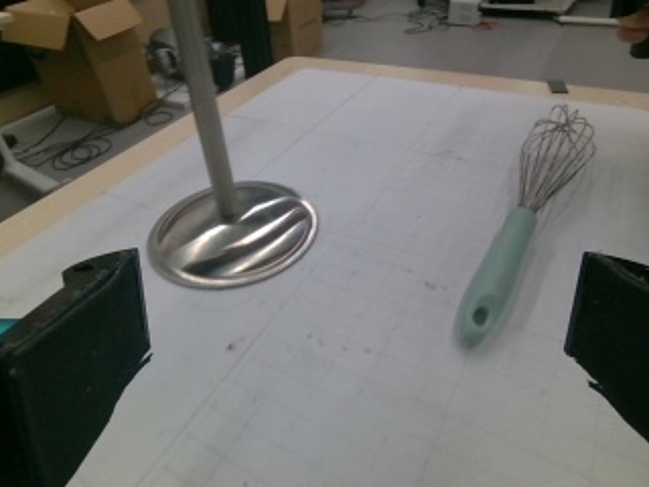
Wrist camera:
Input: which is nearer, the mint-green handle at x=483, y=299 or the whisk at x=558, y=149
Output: mint-green handle
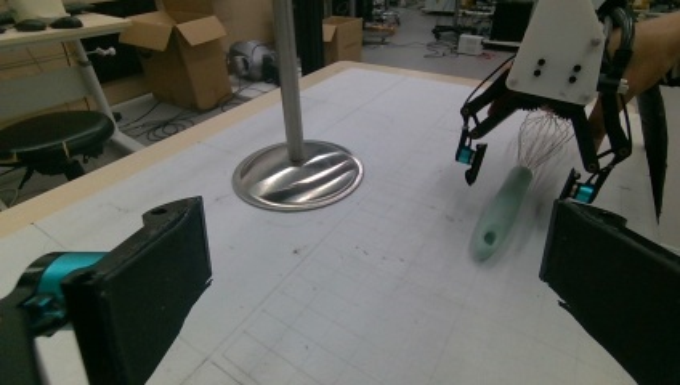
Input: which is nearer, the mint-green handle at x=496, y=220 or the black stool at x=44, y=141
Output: mint-green handle
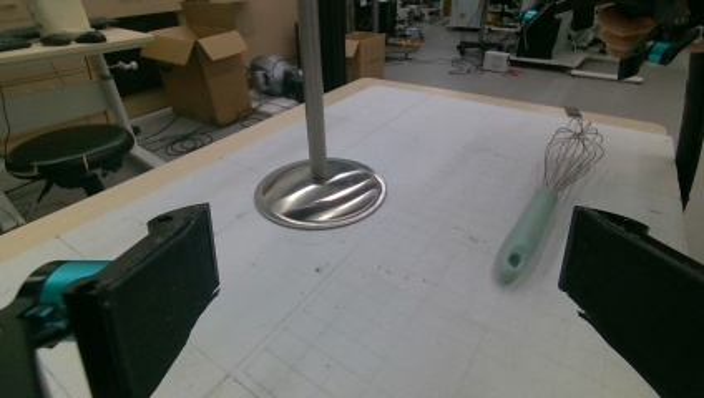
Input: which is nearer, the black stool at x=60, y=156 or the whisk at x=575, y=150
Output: whisk
